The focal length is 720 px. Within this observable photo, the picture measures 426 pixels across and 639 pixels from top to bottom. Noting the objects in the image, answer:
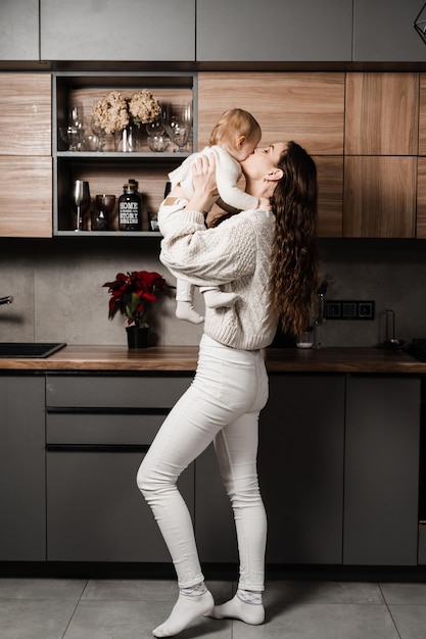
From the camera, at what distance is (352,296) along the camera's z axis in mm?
3473

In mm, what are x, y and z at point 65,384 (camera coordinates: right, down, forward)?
(-582, 257, 2857)

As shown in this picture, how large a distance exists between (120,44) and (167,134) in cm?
42

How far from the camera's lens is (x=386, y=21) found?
9.72ft

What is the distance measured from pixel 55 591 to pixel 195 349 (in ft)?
3.86

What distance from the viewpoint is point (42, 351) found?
309 centimetres

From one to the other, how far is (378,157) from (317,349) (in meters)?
0.90

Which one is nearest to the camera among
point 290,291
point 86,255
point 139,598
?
point 290,291

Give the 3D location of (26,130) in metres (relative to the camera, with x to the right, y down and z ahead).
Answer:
(-0.80, -0.81, 3.10)

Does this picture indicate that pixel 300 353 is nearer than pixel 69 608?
No

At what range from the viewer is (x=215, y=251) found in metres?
2.18

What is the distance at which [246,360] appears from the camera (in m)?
2.34

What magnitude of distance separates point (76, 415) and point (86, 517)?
41cm

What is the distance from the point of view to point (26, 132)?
10.2 feet

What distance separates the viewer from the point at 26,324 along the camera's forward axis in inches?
137

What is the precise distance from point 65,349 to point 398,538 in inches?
63.6

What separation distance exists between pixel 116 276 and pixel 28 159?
64 centimetres

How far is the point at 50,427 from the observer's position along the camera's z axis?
2861mm

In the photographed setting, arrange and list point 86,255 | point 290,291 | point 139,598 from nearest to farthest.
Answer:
point 290,291, point 139,598, point 86,255

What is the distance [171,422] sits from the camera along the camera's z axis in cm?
233

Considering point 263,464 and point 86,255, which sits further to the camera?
point 86,255

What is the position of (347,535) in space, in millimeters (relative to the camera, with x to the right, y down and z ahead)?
(538, 861, 2877)
